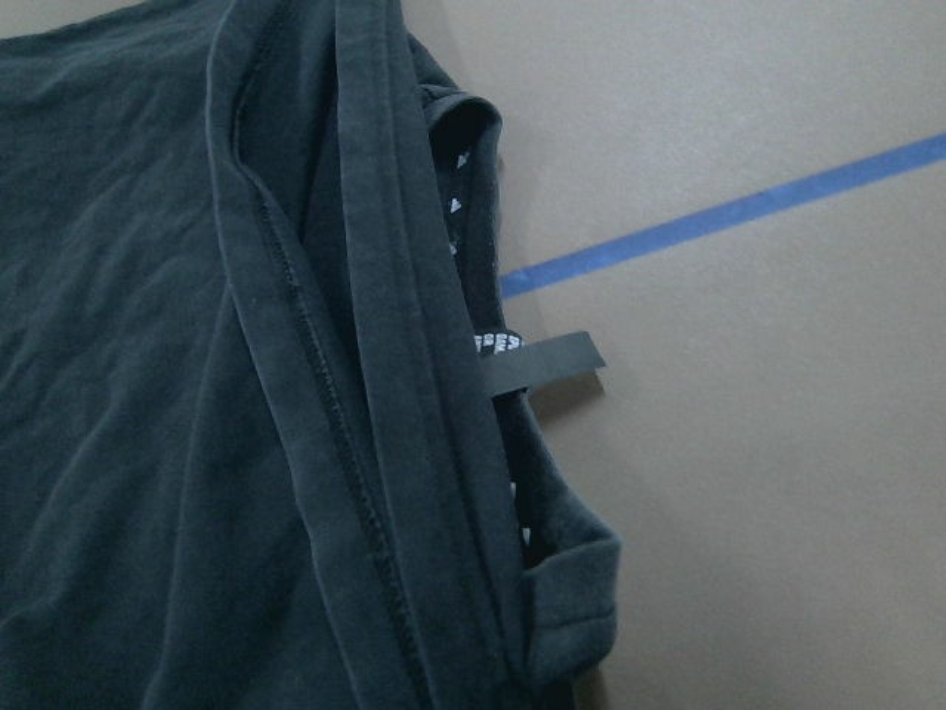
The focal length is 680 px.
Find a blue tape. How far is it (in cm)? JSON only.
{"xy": [905, 159], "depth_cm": 23.2}
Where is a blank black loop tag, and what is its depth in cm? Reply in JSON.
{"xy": [566, 355], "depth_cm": 22.0}
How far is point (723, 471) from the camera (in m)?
0.20
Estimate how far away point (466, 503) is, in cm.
18.2
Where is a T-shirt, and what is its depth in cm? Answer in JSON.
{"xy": [274, 502], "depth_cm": 22.2}
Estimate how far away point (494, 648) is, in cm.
17.0
